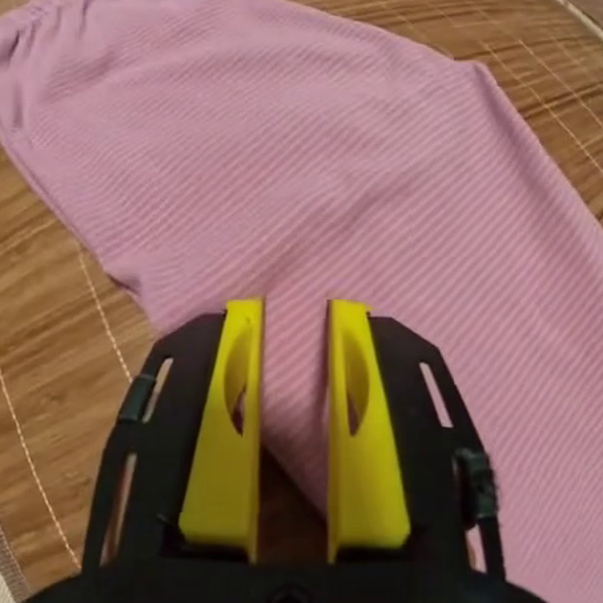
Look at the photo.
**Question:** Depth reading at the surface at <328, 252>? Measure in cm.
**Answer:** Maybe 18.1 centimetres.

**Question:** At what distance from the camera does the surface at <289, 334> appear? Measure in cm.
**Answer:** Maybe 16.9 centimetres.

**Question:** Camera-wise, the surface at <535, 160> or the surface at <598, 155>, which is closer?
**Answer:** The surface at <535, 160> is closest.

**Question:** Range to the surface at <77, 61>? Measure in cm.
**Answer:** 21.7 centimetres.

